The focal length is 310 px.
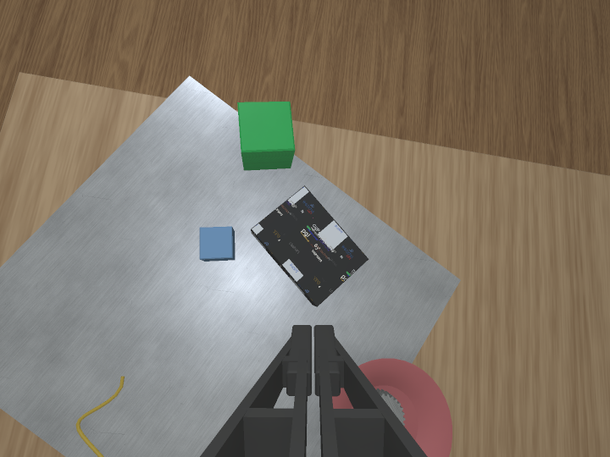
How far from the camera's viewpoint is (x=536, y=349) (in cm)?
38.3

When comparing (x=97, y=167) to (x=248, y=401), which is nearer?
(x=248, y=401)

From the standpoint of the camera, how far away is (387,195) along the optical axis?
39.1 centimetres

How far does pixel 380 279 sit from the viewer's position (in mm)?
369

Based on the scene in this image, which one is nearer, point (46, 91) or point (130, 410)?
point (130, 410)

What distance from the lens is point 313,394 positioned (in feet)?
1.11

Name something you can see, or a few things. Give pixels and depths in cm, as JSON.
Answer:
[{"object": "plate", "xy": [414, 400], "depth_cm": 34.5}, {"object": "box", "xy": [309, 245], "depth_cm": 33.3}, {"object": "cube", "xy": [217, 244], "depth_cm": 31.9}, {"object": "block", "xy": [266, 134], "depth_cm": 32.2}]

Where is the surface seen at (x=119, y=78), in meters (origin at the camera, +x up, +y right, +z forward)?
(0.565, -0.698, 1.181)

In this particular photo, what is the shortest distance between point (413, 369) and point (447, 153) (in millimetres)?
270

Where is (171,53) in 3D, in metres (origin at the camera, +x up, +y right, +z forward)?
(0.682, -0.520, 1.226)

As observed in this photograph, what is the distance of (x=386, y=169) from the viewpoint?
0.40 metres

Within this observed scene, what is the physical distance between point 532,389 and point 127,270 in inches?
19.03

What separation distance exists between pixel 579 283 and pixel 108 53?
5.049 ft

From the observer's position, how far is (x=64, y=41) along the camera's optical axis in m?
1.18

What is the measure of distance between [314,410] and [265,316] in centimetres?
11.3

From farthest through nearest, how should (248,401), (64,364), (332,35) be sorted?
(332,35) > (64,364) > (248,401)

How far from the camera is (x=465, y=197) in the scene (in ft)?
1.33

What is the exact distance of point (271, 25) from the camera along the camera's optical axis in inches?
51.44
